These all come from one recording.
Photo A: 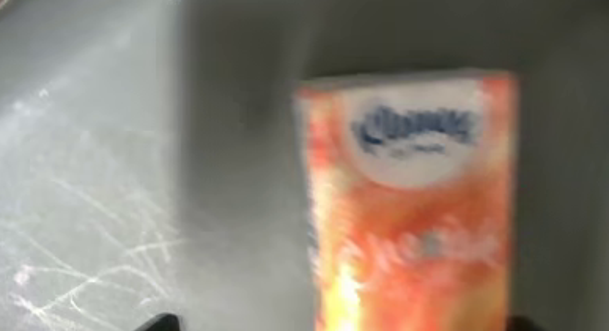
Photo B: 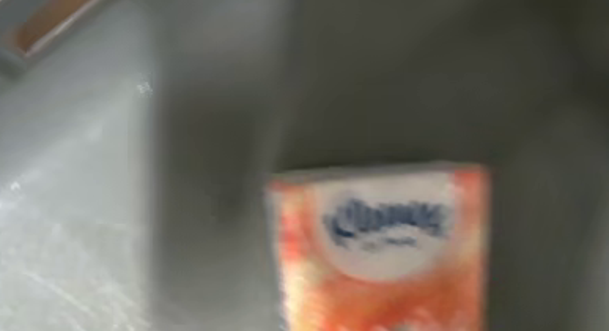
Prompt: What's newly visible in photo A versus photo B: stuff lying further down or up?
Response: down

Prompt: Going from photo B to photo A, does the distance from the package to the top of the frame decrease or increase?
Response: decrease

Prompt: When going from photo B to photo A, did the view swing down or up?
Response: down

